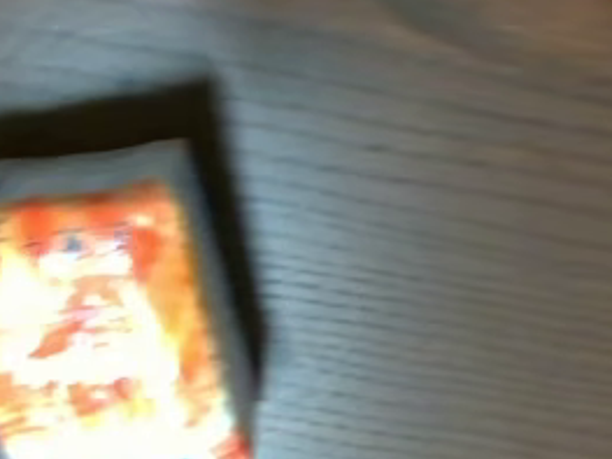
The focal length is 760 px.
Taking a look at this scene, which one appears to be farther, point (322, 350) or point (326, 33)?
point (322, 350)

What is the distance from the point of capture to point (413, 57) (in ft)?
0.46

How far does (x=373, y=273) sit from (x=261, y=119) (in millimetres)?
41

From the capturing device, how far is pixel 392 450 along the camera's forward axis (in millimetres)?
186

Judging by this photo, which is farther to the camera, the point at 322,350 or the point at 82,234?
the point at 322,350

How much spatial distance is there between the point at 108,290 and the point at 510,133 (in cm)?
8.1

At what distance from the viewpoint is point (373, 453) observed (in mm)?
187

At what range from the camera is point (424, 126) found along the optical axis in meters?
0.15

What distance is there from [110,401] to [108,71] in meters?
0.06

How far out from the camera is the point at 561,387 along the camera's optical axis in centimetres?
17.6

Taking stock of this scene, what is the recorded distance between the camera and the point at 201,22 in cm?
13.8

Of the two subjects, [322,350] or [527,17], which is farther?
[322,350]

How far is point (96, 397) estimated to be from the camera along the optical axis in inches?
5.62

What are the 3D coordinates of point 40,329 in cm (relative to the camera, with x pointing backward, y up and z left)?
(-13.7, -1.9, 4.9)

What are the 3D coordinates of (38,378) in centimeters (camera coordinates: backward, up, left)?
(-14.1, -2.9, 5.1)

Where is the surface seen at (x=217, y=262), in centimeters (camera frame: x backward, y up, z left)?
(-15.8, -0.7, 1.9)

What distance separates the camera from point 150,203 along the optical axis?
129 mm

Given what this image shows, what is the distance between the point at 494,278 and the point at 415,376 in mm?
31

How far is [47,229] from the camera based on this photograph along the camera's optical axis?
5.11 inches

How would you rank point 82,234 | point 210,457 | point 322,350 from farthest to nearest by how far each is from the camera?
point 322,350 → point 210,457 → point 82,234

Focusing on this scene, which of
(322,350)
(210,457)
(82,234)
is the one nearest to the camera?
(82,234)

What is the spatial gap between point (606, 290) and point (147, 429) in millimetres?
101
